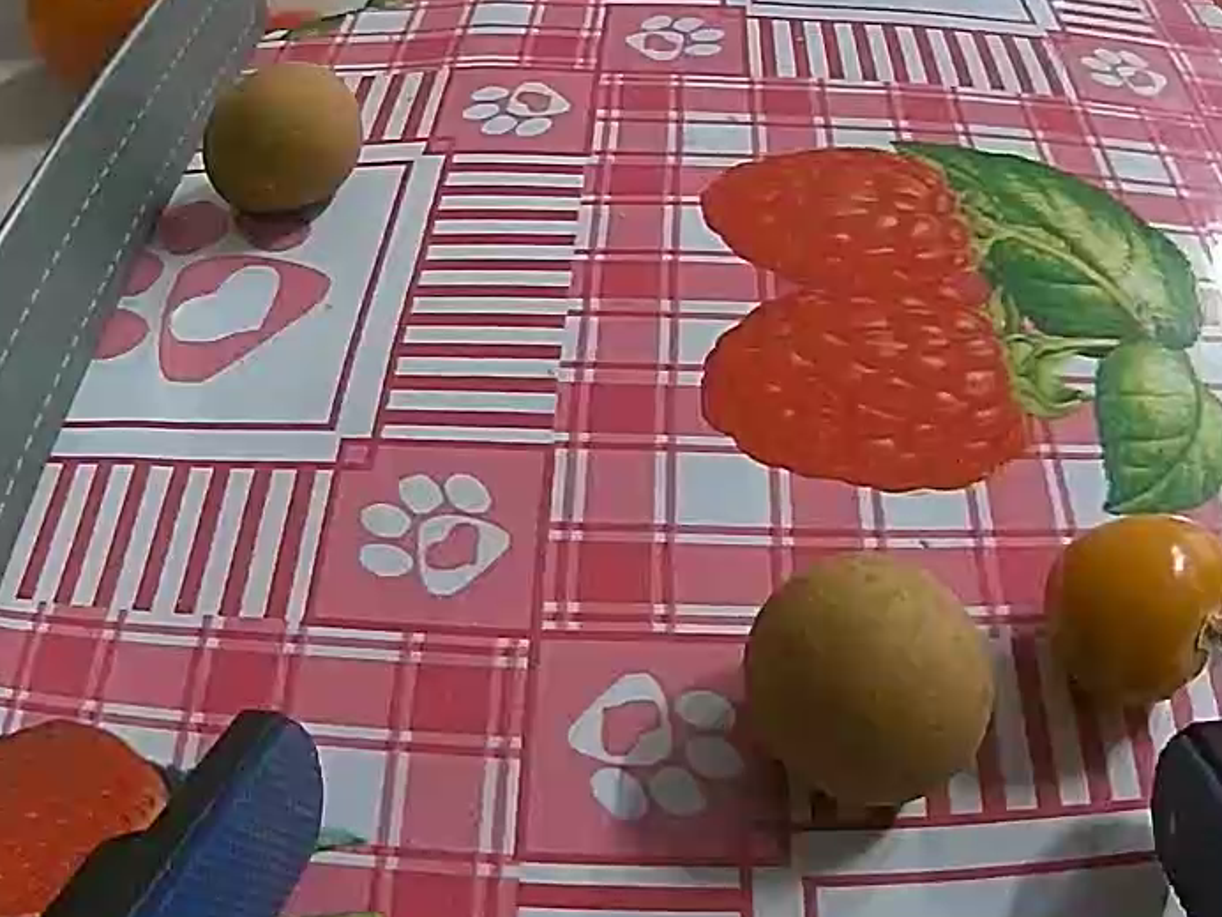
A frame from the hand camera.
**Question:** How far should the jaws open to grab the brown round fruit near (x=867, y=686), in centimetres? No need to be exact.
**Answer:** 3 centimetres wide.

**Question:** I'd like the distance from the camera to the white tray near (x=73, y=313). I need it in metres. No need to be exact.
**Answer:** 0.14 metres or so.

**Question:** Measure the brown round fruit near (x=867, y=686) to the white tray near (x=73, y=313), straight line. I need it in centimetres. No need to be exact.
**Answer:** Roughly 13 centimetres in a straight line.

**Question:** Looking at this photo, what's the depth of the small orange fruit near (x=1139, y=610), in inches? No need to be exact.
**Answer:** Its depth is about 5 inches.

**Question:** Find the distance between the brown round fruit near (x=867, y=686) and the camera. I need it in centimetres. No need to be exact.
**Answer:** Roughly 11 centimetres.

